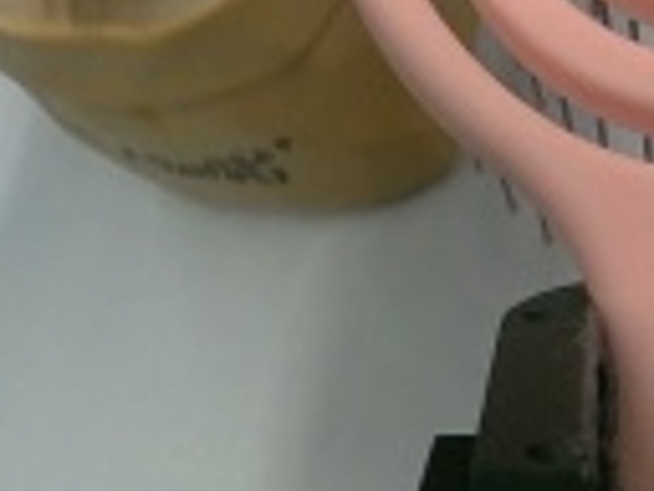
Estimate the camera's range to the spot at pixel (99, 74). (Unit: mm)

183 millimeters

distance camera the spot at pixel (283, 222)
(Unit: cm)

24.6 centimeters

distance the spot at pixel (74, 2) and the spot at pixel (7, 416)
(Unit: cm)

10.3 centimeters

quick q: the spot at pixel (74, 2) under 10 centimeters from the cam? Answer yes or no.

no

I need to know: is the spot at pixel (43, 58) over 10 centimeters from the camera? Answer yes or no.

yes

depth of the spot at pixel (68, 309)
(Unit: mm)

265 millimeters

